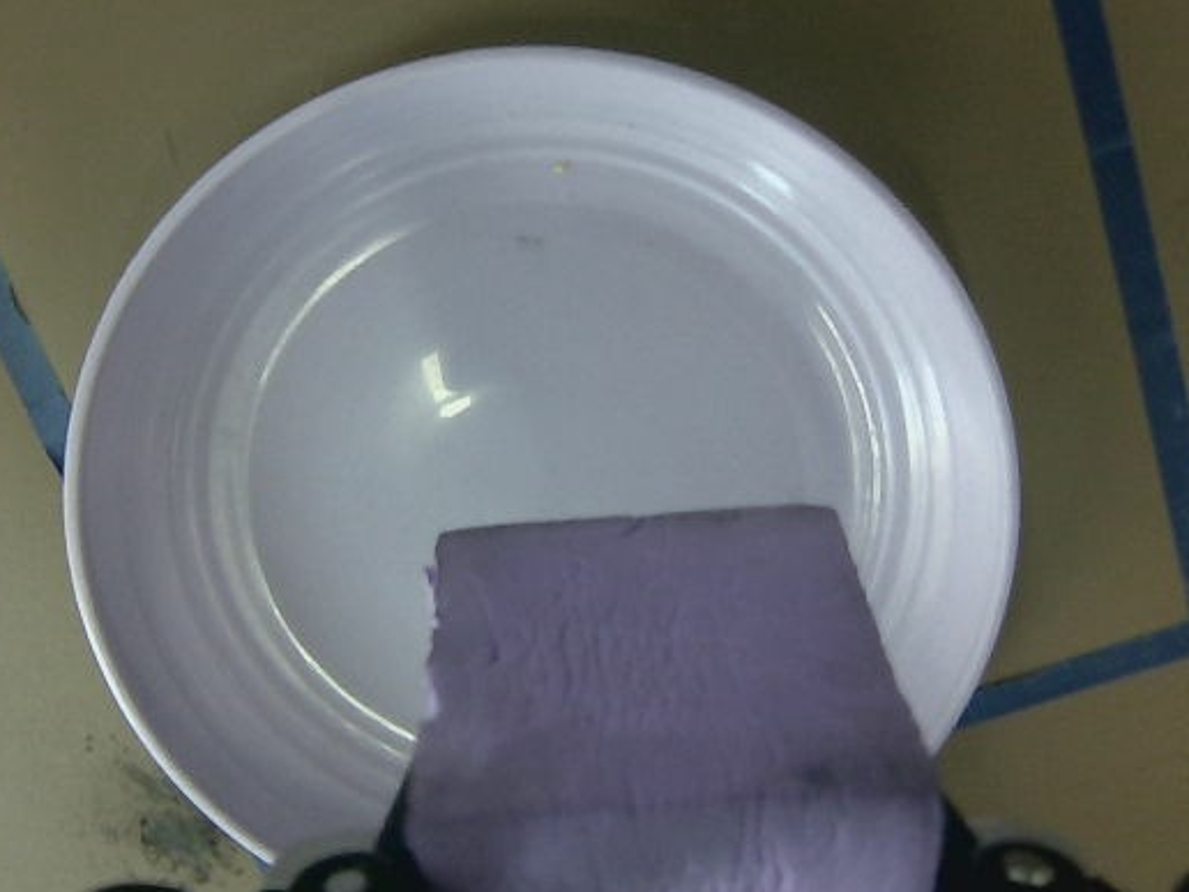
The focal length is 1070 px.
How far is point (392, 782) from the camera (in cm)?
25.6
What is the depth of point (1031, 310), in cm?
23.7
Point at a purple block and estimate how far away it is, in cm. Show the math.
Pixel: (671, 738)
Edges: (432, 720), (913, 720)
Apparent span = 913 − 432 = 481 px
Real span ≈ 5.5 cm
Distance = focal length × real span ÷ apparent span = 1070 × 5.5 ÷ 481 = 12.2 cm
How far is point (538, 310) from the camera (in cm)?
23.3
